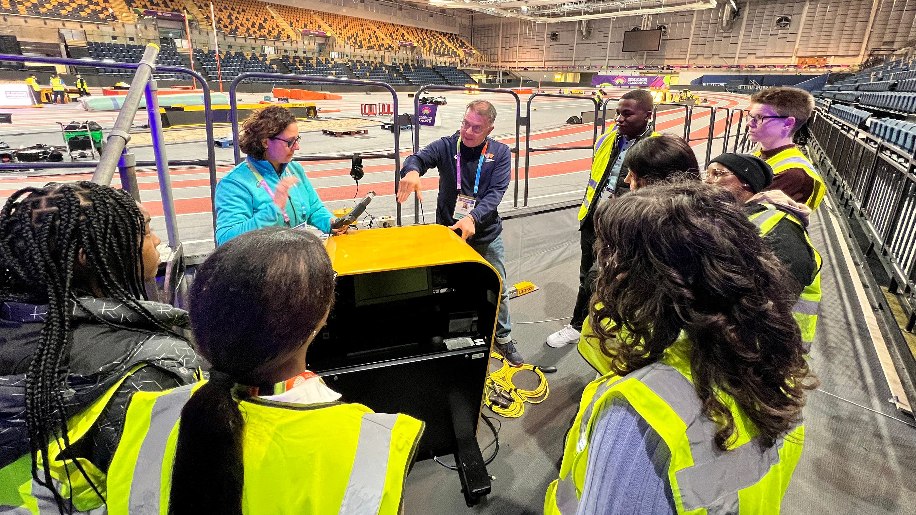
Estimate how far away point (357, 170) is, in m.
3.143
